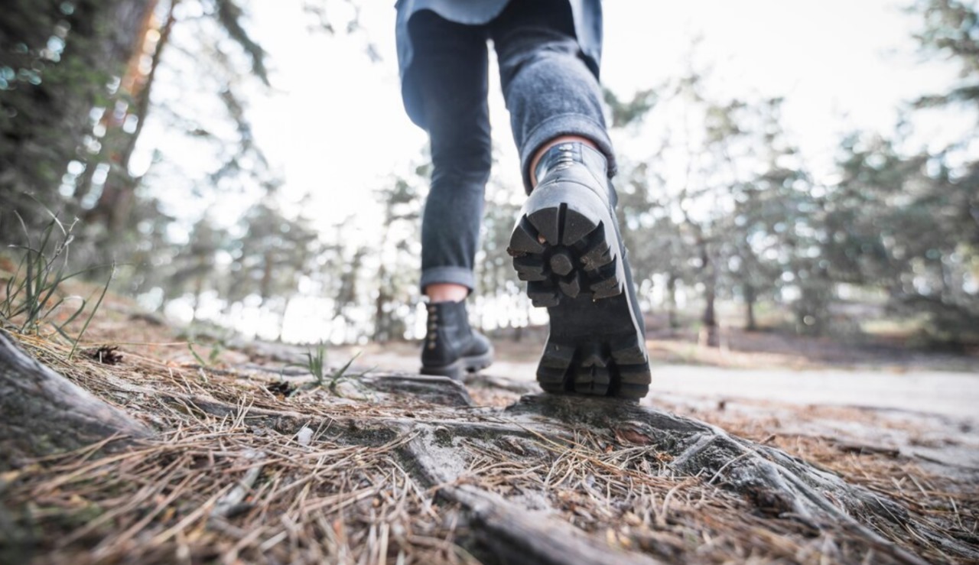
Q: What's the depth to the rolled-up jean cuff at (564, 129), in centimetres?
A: It's about 60.3 centimetres away.
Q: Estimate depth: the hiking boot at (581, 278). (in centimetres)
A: The hiking boot at (581, 278) sits about 56.4 centimetres away.
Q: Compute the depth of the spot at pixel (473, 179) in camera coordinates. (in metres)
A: Its depth is about 0.877 metres.
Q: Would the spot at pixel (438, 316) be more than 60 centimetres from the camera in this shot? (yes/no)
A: Yes.
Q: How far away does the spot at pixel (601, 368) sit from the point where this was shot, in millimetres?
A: The spot at pixel (601, 368) sits about 598 millimetres away.
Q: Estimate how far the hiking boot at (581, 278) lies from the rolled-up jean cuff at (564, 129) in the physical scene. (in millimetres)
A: Roughly 187 millimetres.
